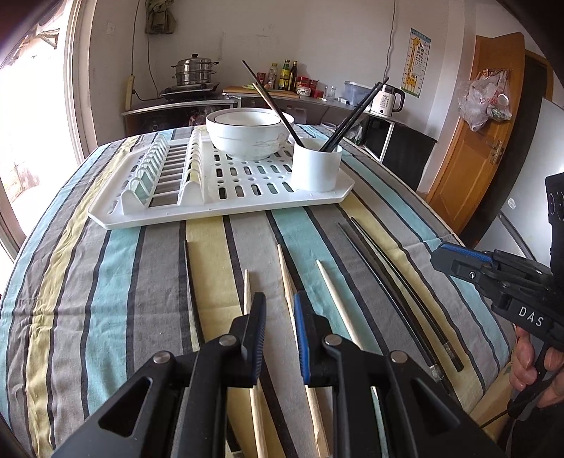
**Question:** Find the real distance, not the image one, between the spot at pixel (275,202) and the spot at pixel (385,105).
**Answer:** Close to 1332 millimeters.

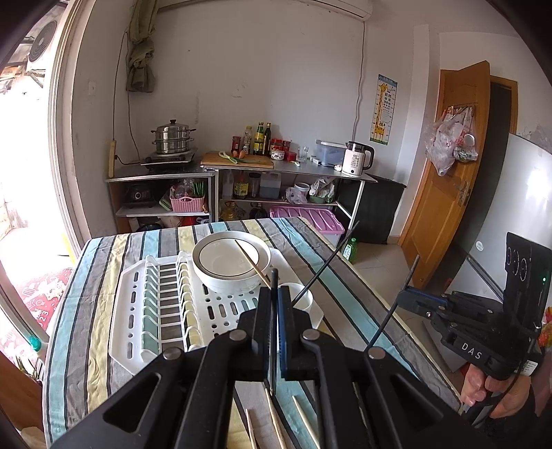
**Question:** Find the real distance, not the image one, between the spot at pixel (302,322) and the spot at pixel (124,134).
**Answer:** Close to 1646 millimeters.

